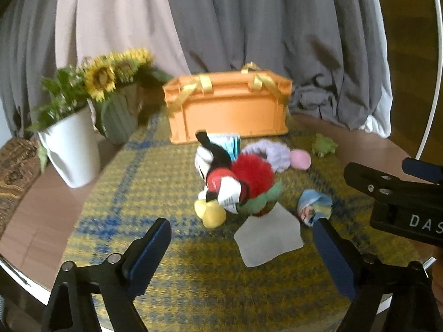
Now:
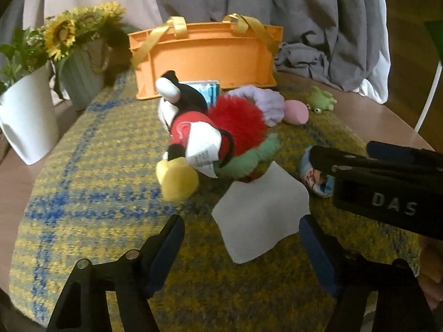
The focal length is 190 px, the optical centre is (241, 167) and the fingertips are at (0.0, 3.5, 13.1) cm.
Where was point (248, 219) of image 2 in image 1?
[257, 241]
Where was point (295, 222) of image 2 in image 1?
[290, 244]
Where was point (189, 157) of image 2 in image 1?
[220, 200]
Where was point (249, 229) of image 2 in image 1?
[257, 247]
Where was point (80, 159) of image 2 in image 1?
[128, 191]
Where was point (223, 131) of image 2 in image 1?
[242, 182]
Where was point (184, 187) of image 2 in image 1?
[216, 220]
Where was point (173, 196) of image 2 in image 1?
[209, 225]
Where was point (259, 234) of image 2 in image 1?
[264, 251]
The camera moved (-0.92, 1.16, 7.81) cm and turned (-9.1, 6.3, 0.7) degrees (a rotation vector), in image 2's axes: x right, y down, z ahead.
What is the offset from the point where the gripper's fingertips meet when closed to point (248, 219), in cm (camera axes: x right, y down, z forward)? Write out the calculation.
Same point in image 1: (257, 241)
Lens distortion: too large to triangulate
Depth by eye ≈ 13.4 cm
Right of the camera = (x - centre x) × depth / focal length = (248 - 241) × 13.4 / 190 = 0.5 cm
Down from the camera = (y - centre y) × depth / focal length = (219 - 167) × 13.4 / 190 = 3.7 cm
From the fingertips = (right, down, depth) - fingertips = (0.5, 3.7, 13.4) - (0.0, 3.5, 13.1) = (0.5, 0.2, 0.3) cm
Between the fingers? yes
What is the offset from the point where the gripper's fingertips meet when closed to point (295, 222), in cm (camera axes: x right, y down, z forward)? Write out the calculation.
Same point in image 1: (290, 244)
Lens distortion: too large to triangulate
Depth by eye ≈ 14.2 cm
Right of the camera ≈ 4.3 cm
Down from the camera ≈ 4.4 cm
From the fingertips = (right, down, depth) - fingertips = (4.3, 4.4, 14.2) - (0.0, 3.5, 13.1) = (4.3, 0.9, 1.1) cm
Between the fingers? maybe
